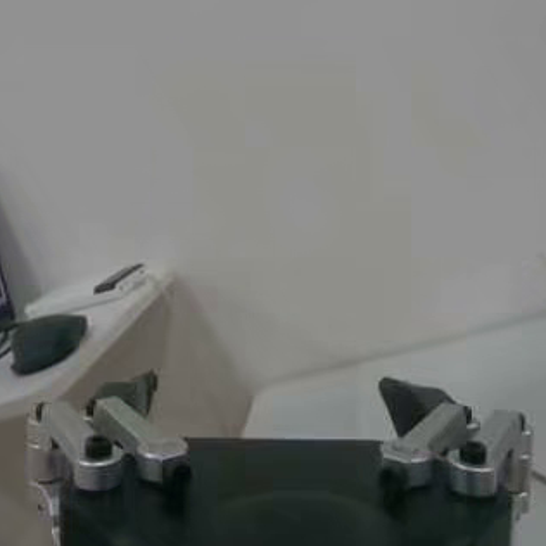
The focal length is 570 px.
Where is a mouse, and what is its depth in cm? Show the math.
Location: (47, 339)
Endpoints: (13, 352), (87, 327)
Span in pixels = sqrt((87 - 13)**2 + (352 - 327)**2) = 78 px
Physical span ~ 7.7 cm
Depth = focal length * physical span / span in pixels = 570 * 7.7 / 78 = 56.3 cm
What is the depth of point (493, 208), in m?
0.70
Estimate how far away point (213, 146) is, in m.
0.76
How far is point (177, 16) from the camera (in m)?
0.73
